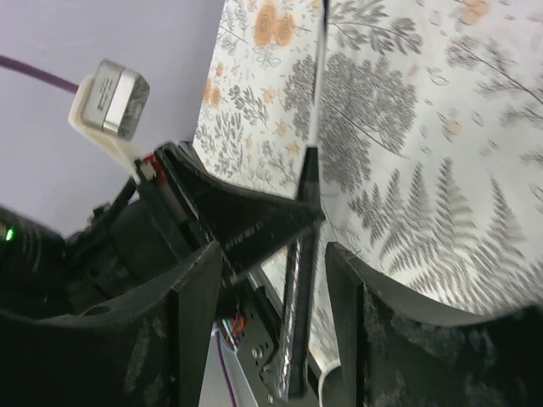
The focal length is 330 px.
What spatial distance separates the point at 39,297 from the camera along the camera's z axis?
0.581ft

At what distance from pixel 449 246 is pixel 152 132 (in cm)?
51.5

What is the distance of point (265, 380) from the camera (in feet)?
1.290

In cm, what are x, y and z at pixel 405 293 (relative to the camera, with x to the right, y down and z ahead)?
(3.4, 2.2, 8.6)

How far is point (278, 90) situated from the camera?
0.348 m

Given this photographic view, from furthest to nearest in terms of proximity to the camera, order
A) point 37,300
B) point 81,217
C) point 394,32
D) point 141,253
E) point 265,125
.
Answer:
point 81,217 → point 265,125 → point 394,32 → point 141,253 → point 37,300

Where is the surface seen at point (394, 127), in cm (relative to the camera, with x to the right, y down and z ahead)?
(8.5, -5.6, 23.5)

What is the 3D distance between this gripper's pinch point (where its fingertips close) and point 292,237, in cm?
8.2

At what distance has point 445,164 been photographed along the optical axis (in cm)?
20.6

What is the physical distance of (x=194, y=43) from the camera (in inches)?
19.93

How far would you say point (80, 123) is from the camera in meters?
0.191

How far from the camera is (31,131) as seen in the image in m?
0.485

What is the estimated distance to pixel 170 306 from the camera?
8.2 cm

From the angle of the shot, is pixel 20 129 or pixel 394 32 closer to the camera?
pixel 394 32

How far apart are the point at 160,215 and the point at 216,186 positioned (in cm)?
3.8

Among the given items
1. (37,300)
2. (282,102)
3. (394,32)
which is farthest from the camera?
(282,102)

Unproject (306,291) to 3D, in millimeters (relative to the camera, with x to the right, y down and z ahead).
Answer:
(24, 64, 254)

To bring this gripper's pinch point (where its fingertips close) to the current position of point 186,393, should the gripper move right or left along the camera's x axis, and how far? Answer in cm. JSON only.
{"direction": "left", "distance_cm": 2.4}

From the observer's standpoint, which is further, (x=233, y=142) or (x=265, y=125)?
(x=233, y=142)

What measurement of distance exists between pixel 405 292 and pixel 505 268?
0.437ft

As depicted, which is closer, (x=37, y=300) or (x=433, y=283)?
(x=37, y=300)

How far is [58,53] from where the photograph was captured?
437 mm

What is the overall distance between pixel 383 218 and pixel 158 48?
42.6 cm

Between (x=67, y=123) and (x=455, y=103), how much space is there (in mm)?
523

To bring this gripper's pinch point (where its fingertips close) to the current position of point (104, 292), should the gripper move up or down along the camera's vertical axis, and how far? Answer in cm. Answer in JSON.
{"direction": "down", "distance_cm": 3.4}

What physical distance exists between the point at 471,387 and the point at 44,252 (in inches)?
7.76

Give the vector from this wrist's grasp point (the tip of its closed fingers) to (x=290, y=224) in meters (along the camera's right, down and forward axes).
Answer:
(0.013, -0.008, 0.079)
